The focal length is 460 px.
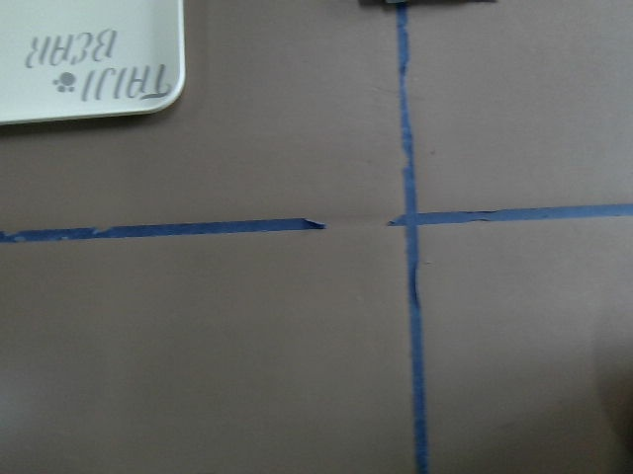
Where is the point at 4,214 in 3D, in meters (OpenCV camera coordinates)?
(-0.271, -0.018, 0.394)

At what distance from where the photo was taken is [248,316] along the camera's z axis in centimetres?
38.1

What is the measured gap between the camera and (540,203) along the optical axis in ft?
1.279

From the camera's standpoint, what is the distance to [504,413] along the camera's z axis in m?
0.369

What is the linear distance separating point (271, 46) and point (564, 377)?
37.6cm

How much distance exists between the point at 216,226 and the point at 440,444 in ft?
0.842

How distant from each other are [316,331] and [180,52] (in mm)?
271

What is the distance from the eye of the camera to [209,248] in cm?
38.8

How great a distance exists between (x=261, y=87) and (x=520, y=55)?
23.2cm

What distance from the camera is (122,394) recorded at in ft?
1.228

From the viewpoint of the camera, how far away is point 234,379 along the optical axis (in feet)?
1.229

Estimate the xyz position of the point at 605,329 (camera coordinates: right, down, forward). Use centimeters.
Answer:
(23.8, 7.8, 37.6)

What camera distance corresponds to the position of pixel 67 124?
1.323ft

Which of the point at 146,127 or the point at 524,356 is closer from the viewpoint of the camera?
the point at 524,356

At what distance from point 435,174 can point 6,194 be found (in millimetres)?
373

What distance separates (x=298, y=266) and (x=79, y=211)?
194 millimetres

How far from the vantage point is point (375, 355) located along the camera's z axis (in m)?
0.376

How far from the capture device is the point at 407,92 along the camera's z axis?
403 millimetres

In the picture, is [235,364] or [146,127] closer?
[235,364]

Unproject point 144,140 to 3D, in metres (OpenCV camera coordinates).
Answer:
(-0.151, -0.083, 0.401)

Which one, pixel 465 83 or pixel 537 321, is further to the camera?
pixel 465 83
